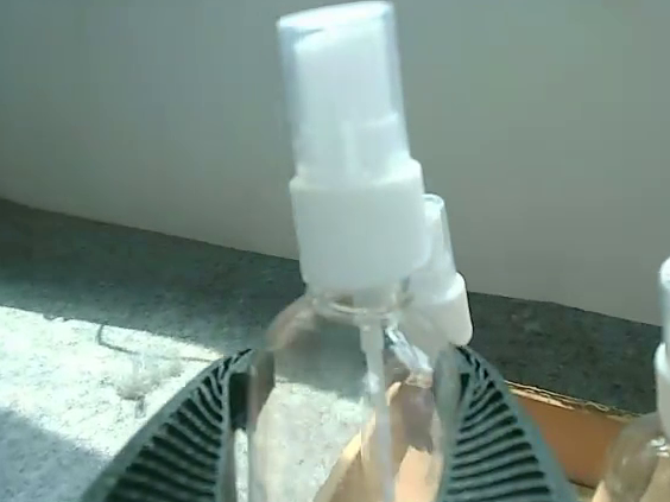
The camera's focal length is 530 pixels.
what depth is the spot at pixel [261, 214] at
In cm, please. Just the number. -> 43.4
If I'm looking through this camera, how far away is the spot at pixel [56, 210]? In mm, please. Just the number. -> 551
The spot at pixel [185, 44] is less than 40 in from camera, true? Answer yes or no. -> Yes.
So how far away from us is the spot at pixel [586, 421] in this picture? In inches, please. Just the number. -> 8.5
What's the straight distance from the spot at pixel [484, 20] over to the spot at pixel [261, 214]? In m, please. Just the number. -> 0.220
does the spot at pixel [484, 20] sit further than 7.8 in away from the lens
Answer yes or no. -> Yes.
